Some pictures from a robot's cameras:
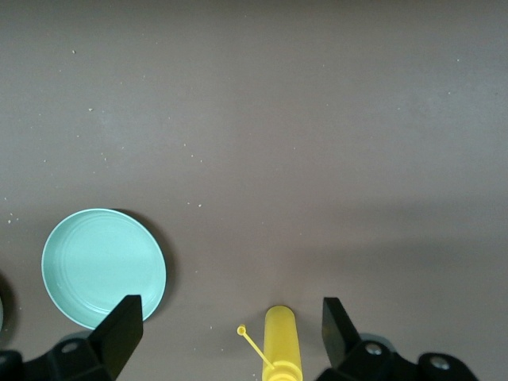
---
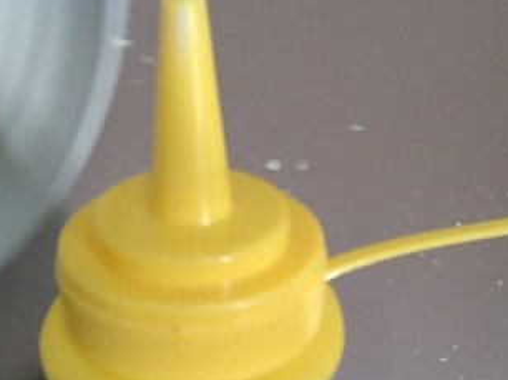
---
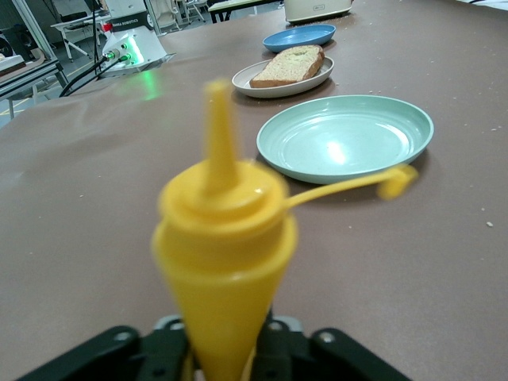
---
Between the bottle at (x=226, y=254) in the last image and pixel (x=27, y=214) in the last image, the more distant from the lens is pixel (x=27, y=214) in the last image.
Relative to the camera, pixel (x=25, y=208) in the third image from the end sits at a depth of 49.7 centimeters.
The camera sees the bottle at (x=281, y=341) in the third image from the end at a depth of 39.5 centimeters.
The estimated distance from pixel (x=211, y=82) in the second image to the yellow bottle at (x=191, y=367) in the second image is 6.0 centimeters.
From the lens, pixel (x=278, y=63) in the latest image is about 62.6 centimeters away.
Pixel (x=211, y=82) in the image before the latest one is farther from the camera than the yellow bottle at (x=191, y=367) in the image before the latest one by 3.6 centimeters.
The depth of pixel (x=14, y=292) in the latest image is 28.5 centimeters.
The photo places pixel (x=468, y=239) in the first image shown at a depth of 45.6 centimeters.
